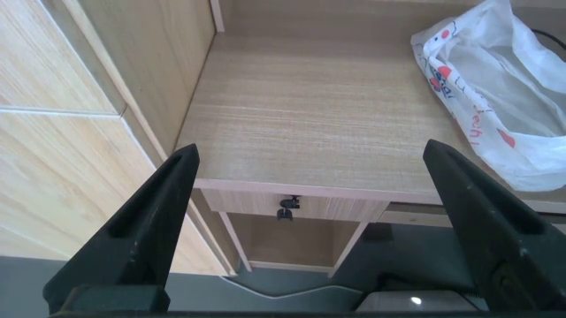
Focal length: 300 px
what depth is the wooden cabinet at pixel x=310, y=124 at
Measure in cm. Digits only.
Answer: 43.7
